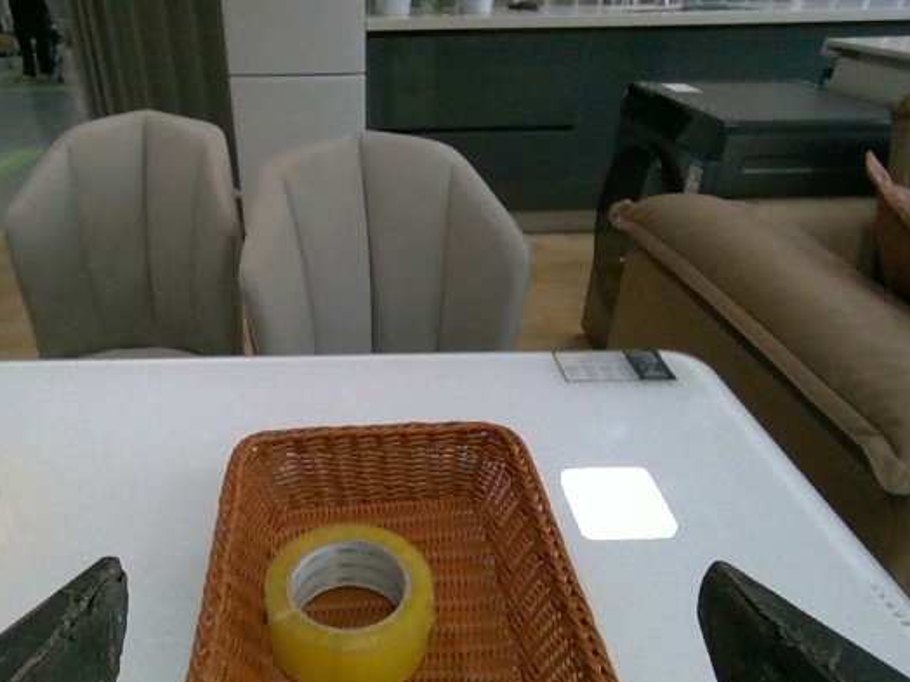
Along the tool axis, the tape sits beyond the tool tip by 213 mm.
To line up on the tape, the camera view shows the gripper should go down.
Relative to the end effector, the tape falls on the left.
